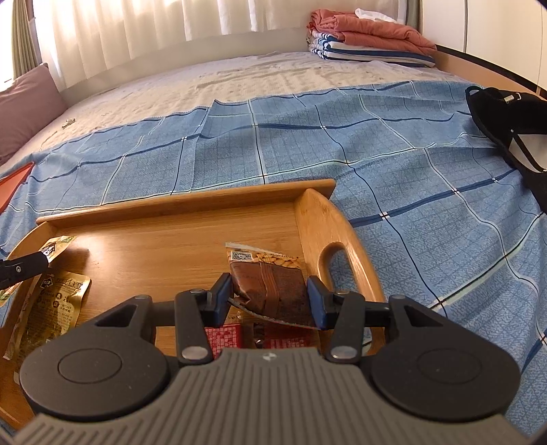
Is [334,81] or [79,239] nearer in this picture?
[79,239]

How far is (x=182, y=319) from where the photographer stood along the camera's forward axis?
0.073m

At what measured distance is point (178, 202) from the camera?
233 millimetres

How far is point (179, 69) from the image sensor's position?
108.7 centimetres

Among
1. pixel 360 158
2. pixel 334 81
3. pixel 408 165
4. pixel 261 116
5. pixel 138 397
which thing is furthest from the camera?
pixel 334 81

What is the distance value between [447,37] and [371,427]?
1336 mm

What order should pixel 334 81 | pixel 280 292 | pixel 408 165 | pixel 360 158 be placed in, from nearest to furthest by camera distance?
pixel 280 292 → pixel 408 165 → pixel 360 158 → pixel 334 81

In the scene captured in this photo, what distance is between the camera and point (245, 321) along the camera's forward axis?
150mm

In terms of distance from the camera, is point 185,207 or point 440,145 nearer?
point 185,207

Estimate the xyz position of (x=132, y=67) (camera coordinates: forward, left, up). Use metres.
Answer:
(1.081, 0.775, 0.840)

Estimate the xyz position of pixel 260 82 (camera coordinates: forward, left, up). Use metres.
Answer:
(0.655, 0.032, 0.389)

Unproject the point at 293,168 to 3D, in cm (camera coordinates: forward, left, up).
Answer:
(29.1, -2.5, 5.8)

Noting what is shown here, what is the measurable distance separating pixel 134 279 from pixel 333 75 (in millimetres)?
749

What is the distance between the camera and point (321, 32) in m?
0.954

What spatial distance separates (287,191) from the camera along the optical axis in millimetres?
234

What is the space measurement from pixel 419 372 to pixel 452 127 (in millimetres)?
463

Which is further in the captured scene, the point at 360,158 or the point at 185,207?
the point at 360,158

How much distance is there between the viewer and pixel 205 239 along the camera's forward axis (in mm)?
212

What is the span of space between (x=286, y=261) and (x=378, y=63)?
3.263 feet

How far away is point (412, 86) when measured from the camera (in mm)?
496

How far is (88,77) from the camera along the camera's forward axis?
1.032 metres

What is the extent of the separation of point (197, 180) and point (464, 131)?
423 millimetres

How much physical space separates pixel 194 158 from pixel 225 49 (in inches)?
45.22
